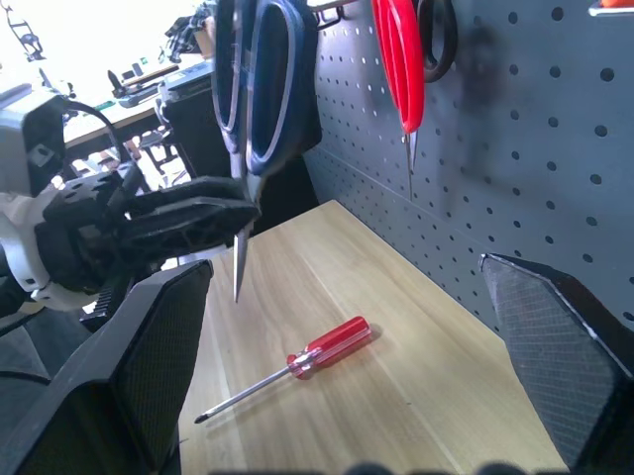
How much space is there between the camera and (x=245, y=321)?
0.46 metres

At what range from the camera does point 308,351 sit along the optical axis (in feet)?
1.20

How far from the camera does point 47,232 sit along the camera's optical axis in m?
0.19

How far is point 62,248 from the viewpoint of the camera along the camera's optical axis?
0.633ft

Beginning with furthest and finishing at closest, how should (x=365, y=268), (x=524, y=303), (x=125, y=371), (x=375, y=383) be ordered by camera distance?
(x=365, y=268)
(x=375, y=383)
(x=524, y=303)
(x=125, y=371)

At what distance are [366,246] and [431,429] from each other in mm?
256

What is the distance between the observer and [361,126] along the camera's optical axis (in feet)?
1.37

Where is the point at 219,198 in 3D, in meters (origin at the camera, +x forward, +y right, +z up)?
(0.216, -0.050, 0.022)

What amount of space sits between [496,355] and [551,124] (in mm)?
203

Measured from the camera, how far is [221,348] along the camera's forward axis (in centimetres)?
43.9

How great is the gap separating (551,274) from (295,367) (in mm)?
310

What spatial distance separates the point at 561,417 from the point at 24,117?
211mm

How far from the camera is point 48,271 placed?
0.644ft

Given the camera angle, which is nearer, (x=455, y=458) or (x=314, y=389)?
(x=455, y=458)

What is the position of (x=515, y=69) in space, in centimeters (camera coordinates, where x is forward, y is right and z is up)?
(20.1, 10.7, 8.8)

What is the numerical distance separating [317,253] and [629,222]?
37.9cm

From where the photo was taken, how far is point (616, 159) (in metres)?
0.17

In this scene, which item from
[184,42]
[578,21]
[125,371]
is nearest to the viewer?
[125,371]

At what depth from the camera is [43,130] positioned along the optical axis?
18.1 cm

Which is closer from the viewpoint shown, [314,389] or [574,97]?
[574,97]

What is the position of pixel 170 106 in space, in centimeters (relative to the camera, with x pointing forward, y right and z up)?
(69.1, -24.7, 23.4)

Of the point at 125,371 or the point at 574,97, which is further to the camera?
the point at 574,97

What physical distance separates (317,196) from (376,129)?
14.39 inches
